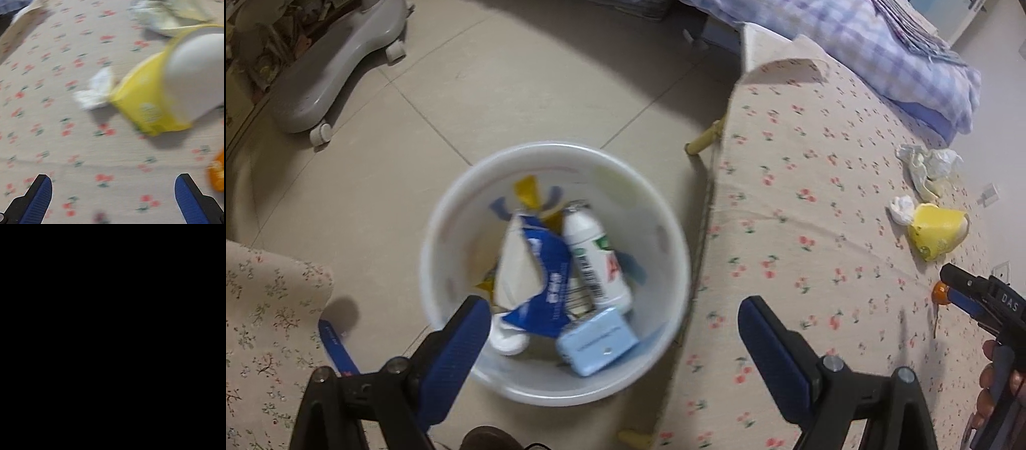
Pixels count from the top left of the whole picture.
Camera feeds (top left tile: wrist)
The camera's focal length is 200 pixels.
To pick up the white tissue at pixel 95,91, how wide is it across in inches?
1.6
Camera-to-yellow paper cup at pixel 181,91 range in inches?
4.8
